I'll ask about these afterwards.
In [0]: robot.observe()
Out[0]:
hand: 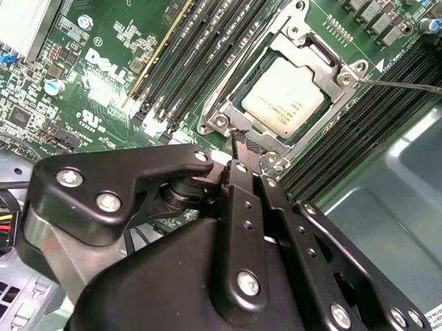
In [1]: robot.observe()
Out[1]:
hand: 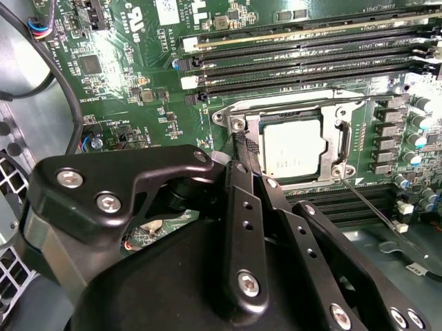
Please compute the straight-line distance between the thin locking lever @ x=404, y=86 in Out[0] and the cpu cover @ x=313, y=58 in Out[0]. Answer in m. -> 0.05
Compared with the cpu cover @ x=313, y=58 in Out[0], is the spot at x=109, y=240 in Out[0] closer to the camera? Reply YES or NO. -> YES
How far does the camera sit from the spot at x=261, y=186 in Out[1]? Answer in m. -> 0.13
